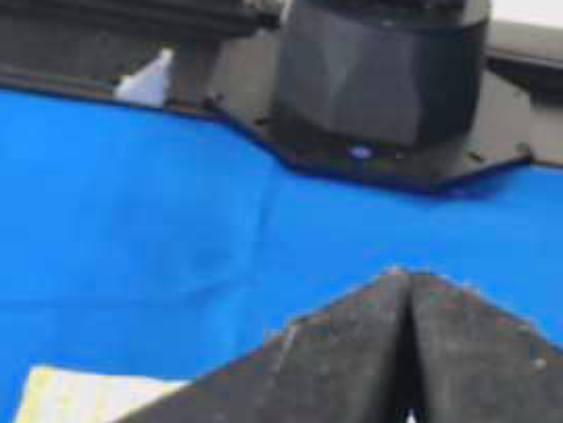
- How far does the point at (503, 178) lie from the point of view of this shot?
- ~779 mm
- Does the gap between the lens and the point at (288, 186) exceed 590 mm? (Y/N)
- Y
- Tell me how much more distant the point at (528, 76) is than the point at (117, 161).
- ~175 mm
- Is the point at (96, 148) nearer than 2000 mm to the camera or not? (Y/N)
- Y
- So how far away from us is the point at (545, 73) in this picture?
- ~923 mm
